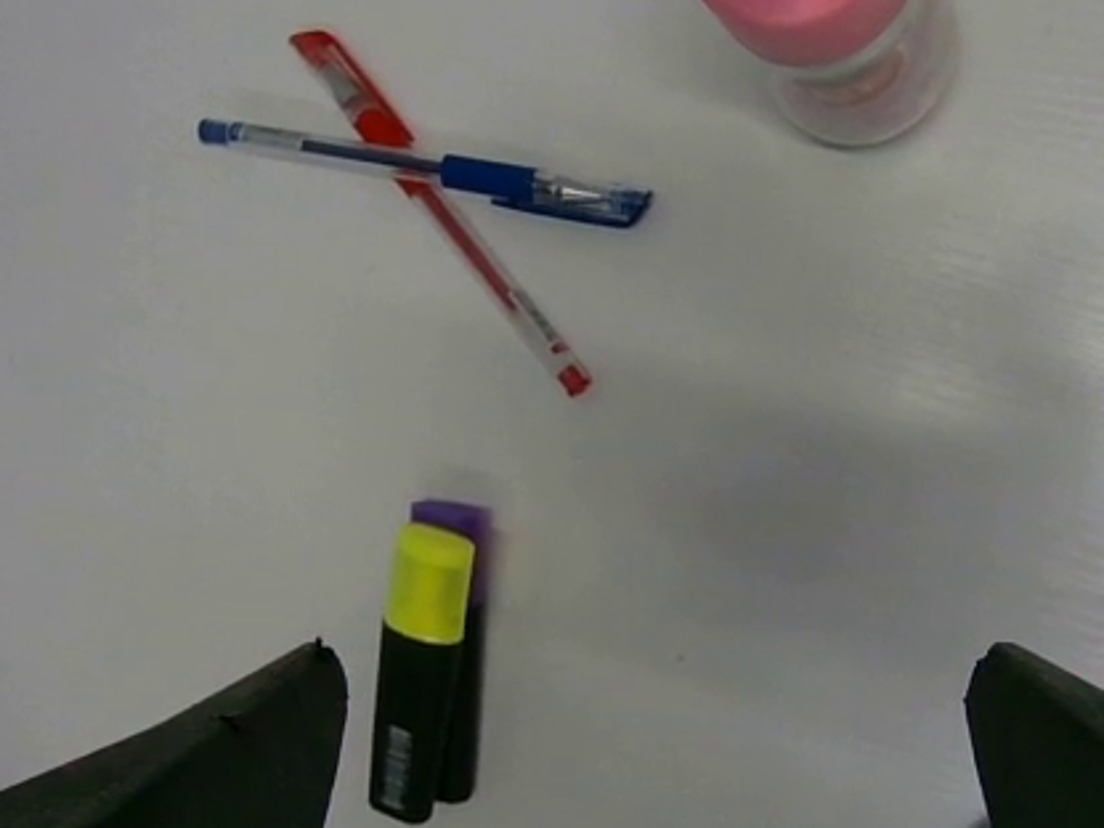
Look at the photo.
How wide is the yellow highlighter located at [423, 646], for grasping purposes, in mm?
roughly 26 mm
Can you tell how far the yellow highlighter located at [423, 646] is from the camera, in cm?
Approximately 32.9 cm.
